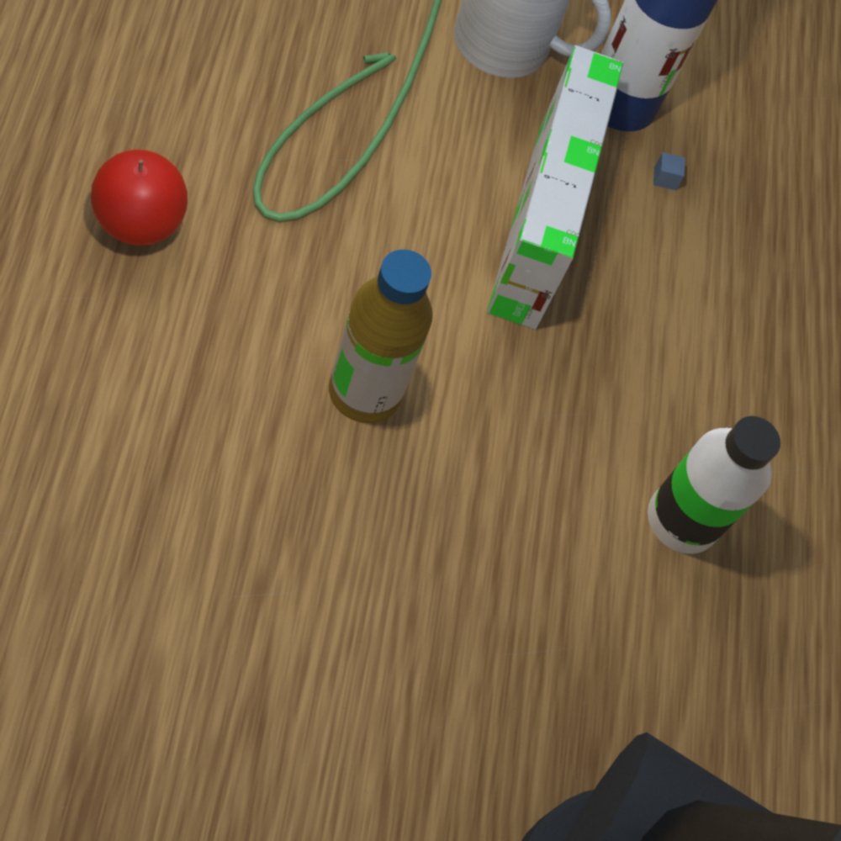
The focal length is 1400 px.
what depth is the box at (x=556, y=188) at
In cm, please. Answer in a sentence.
That's 93.8 cm.

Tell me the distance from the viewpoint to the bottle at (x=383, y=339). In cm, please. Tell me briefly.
Around 84.2 cm.

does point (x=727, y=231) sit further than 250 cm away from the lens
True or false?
False

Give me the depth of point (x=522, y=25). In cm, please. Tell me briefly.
104.7 cm from the camera.

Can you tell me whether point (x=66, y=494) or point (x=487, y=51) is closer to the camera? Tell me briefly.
Point (x=66, y=494), by the look of it.

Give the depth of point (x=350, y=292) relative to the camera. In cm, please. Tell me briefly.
About 97.8 cm from the camera.

